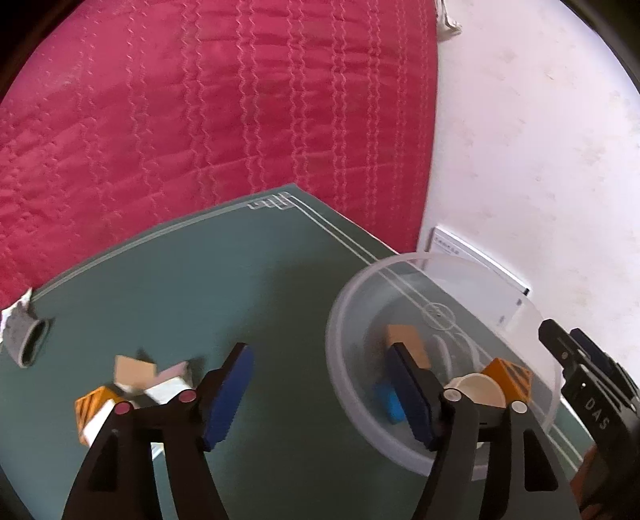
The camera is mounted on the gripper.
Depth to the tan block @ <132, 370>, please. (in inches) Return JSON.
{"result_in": 6.1}

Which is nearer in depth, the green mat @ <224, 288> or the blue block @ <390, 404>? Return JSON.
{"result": "blue block"}

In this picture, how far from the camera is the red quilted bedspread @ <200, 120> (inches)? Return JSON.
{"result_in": 12.6}

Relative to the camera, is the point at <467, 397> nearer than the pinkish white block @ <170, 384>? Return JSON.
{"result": true}

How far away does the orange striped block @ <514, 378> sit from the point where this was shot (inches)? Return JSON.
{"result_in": 5.4}

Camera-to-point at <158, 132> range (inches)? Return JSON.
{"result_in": 11.4}

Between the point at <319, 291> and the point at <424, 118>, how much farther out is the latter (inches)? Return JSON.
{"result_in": 11.8}

